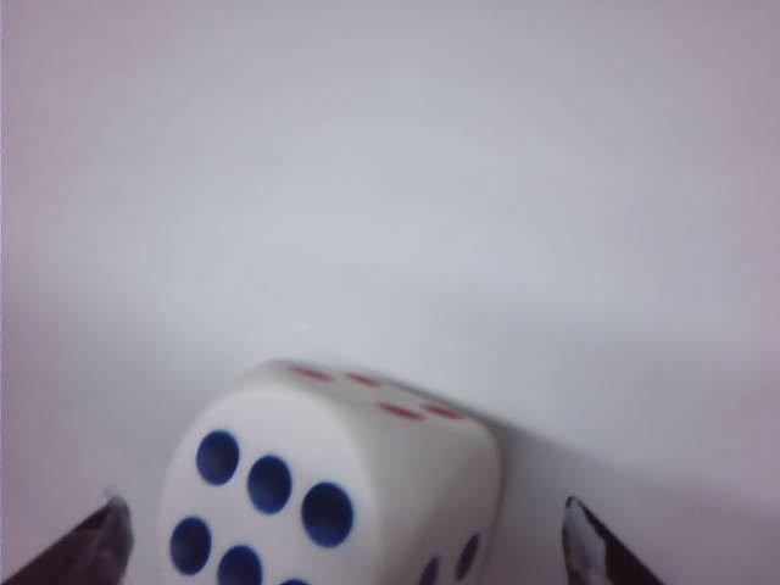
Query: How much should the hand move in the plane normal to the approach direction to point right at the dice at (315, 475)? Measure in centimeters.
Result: 1.4cm left; 3.8cm down
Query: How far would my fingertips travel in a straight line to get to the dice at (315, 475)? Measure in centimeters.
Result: about 5.5cm
